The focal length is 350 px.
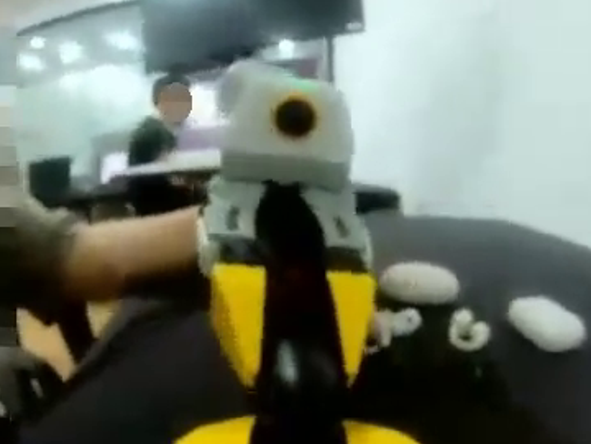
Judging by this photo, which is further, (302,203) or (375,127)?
(375,127)

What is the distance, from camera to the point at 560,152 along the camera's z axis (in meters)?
0.557

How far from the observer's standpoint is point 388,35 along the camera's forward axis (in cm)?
132.2

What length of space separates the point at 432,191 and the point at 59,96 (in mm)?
2777

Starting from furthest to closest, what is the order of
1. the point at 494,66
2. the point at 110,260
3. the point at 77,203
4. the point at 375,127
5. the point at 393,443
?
the point at 77,203 > the point at 375,127 > the point at 494,66 > the point at 110,260 > the point at 393,443

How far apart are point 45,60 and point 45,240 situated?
9.954ft

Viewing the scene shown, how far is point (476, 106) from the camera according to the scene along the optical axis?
836mm

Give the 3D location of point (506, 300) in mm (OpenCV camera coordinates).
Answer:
(183, 63, 256)

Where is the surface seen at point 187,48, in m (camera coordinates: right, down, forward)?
(-0.275, -0.456, 0.794)

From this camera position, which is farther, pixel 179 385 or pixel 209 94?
pixel 209 94

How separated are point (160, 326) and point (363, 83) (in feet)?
5.690

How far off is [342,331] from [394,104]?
1.412 meters

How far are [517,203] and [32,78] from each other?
3345mm

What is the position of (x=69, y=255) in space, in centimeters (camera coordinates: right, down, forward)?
(-20.5, 2.5, 26.7)

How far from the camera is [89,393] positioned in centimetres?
13.6

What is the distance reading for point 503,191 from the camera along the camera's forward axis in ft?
2.507

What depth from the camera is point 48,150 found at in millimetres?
2248

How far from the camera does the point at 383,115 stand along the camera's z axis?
148.0cm

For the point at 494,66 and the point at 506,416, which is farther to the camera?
the point at 494,66

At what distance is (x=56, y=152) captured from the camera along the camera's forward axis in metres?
2.264

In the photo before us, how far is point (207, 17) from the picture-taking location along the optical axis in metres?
0.740

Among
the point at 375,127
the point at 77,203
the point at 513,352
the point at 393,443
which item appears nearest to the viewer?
the point at 393,443

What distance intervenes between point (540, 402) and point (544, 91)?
0.724m
